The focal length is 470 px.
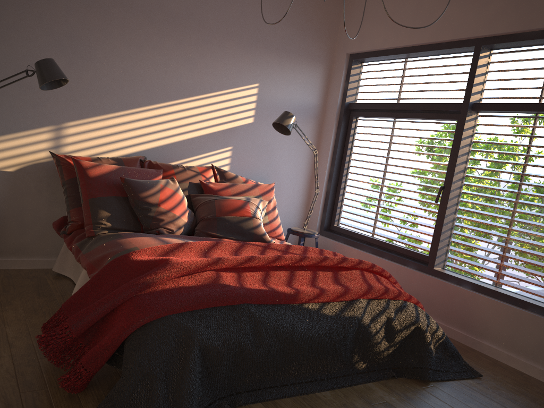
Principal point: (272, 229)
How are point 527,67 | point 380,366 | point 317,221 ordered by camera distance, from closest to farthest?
point 380,366, point 527,67, point 317,221

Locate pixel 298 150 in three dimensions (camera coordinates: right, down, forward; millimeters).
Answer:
(289, -859, 5061)

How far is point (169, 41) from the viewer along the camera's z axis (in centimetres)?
406

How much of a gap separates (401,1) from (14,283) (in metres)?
4.05

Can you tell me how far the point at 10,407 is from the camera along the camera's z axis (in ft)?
6.56

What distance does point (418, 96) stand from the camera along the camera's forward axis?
14.2ft

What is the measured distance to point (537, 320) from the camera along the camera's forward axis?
321 centimetres

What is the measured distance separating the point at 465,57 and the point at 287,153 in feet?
6.26

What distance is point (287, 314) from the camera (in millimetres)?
2475

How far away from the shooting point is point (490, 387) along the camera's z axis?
2940 mm

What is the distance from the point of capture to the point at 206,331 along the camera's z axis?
7.09ft

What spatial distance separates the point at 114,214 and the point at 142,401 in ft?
5.78

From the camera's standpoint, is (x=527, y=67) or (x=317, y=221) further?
(x=317, y=221)

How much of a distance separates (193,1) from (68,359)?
321cm

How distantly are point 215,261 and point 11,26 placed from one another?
2493mm

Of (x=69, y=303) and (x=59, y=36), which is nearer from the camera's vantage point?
(x=69, y=303)

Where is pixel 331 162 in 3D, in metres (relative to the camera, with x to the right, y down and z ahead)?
(0.64, -0.73, 5.10)

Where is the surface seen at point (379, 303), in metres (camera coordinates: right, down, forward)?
(0.66, 0.45, 2.90)

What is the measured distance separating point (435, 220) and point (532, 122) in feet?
3.55

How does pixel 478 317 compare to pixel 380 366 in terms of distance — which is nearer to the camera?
pixel 380 366

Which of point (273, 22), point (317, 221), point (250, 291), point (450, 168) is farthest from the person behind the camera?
point (317, 221)

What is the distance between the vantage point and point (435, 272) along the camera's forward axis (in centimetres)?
396

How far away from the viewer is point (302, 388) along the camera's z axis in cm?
251
